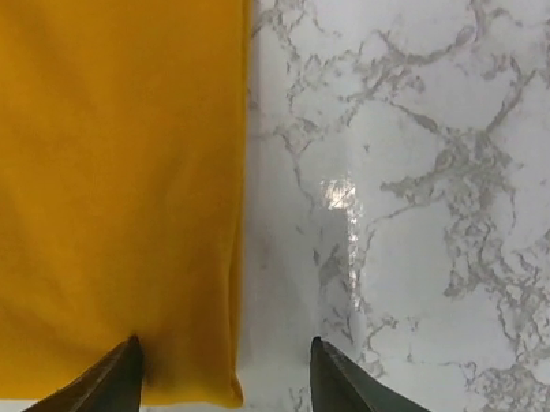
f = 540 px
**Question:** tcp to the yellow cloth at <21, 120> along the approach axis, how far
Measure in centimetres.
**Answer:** 4.2 cm.

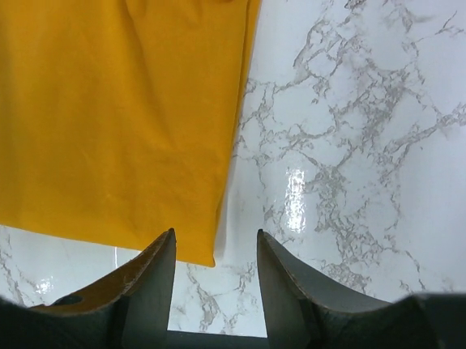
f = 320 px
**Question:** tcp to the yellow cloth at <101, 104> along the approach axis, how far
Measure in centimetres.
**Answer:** 9.9 cm.

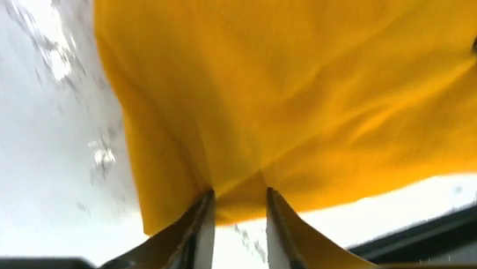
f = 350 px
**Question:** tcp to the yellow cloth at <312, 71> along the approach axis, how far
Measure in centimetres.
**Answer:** 2.8 cm.

